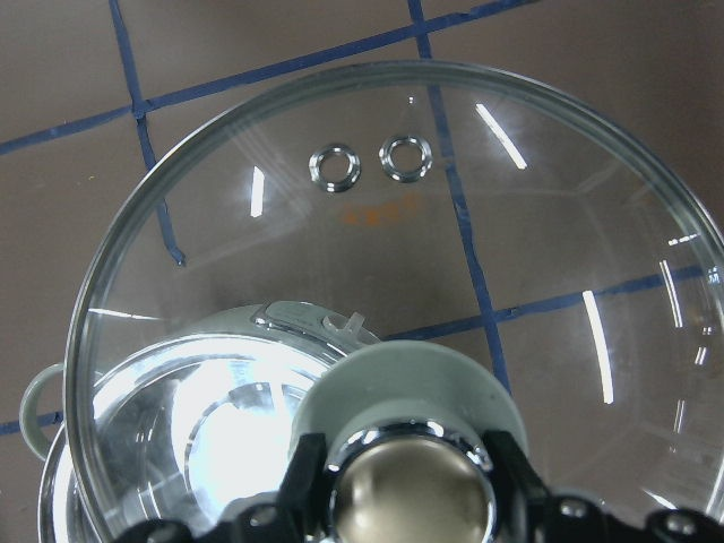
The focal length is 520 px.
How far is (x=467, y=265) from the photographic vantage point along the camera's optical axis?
0.418 meters

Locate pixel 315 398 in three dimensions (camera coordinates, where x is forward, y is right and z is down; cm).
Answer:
(16.4, -1.7, 4.1)

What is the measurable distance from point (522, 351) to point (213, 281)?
25.4 centimetres

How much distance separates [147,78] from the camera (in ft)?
1.429

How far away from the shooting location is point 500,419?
0.160 m

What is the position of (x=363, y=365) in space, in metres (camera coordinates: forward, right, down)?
(0.166, -0.002, 0.031)

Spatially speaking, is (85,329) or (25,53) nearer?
(85,329)

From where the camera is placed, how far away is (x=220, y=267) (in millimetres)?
421

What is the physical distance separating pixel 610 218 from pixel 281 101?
29.3cm

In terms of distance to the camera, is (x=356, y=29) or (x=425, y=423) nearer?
(x=425, y=423)

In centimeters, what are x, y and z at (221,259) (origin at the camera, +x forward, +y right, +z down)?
(41.9, -11.8, -0.7)

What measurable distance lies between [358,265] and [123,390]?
20.4 cm

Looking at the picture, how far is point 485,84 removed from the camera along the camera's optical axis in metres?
0.216

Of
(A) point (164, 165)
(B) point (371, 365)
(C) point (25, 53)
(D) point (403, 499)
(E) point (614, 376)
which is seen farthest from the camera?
(C) point (25, 53)

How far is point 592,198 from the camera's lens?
0.406 m

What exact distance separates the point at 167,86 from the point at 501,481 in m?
0.416

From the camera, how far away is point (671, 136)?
402mm

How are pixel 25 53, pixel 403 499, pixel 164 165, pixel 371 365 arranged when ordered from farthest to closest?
pixel 25 53, pixel 164 165, pixel 371 365, pixel 403 499

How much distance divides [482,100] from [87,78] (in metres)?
0.372

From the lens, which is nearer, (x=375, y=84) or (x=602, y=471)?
(x=375, y=84)

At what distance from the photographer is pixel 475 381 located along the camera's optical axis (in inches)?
6.53

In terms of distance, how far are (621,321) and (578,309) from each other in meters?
0.034

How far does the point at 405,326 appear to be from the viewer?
424 mm
